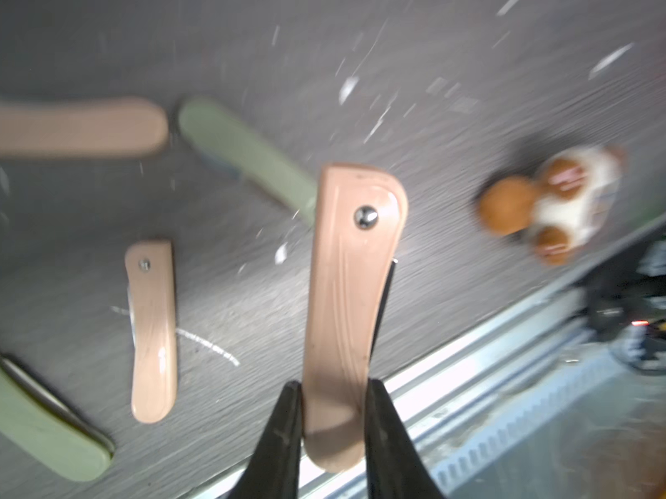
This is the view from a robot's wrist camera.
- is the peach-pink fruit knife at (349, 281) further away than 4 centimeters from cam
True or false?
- true
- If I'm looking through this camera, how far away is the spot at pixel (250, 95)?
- around 16.1 centimeters
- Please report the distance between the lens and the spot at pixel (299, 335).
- around 19.5 centimeters
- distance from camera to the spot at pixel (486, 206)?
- around 21.5 centimeters
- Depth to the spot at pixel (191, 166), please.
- around 15.8 centimeters
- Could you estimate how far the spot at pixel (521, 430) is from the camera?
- around 27.6 centimeters
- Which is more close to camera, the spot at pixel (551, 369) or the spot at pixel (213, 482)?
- the spot at pixel (213, 482)
